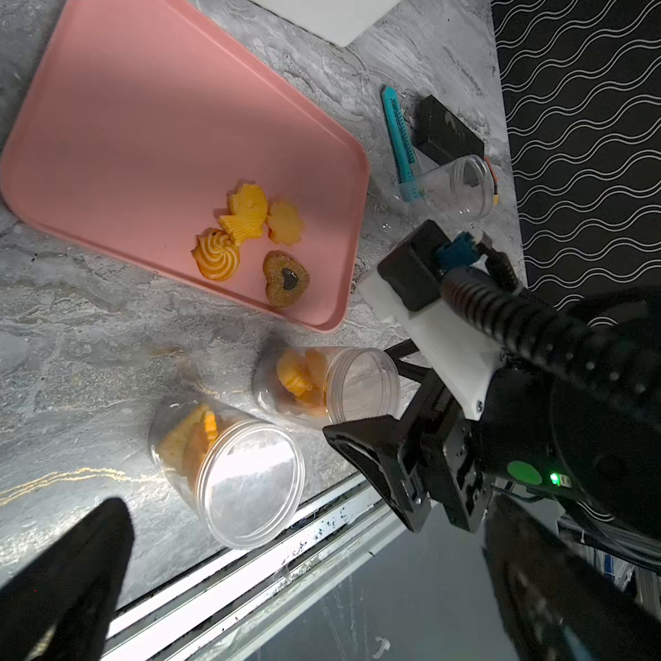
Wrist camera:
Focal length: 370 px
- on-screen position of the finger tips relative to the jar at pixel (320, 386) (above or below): below
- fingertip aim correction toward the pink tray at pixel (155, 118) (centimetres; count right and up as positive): [-12.5, 8.4]
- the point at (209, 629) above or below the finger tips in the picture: below
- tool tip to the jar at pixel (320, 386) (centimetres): 19.2
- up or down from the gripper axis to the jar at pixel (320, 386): down
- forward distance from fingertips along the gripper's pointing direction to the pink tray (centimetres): 27.2
